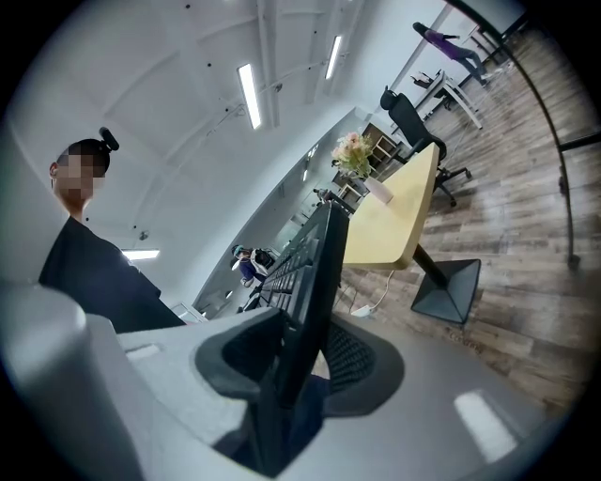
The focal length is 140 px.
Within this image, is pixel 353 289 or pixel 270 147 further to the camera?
pixel 270 147

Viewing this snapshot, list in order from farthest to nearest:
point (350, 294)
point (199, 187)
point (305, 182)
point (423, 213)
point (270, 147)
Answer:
point (305, 182)
point (270, 147)
point (199, 187)
point (350, 294)
point (423, 213)

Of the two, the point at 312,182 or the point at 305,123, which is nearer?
the point at 305,123

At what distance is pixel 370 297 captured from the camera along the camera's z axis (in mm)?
1346

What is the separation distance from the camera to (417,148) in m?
0.883

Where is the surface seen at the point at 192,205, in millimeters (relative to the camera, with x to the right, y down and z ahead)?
(-2673, -841, 2947)

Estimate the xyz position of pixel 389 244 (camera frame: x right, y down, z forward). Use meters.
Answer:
(0.248, 0.015, 0.359)

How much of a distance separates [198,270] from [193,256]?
38.1 cm

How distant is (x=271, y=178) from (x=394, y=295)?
372.3cm

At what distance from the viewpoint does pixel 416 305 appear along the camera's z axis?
0.790 m

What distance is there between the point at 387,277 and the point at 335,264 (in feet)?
5.056

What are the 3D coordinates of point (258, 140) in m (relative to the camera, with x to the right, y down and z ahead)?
(-1.204, -2.844, 3.506)

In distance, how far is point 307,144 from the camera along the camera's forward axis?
3858 mm

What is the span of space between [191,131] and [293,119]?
3.190 meters

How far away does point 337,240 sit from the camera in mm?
93

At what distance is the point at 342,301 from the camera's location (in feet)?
5.923

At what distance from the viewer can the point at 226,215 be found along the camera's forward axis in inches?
131.87

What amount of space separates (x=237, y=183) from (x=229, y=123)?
4.916 ft

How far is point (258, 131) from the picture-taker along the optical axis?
3330mm

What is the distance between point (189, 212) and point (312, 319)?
4.052m

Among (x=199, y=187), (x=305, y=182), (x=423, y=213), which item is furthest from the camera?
(x=305, y=182)

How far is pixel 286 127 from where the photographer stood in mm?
3748
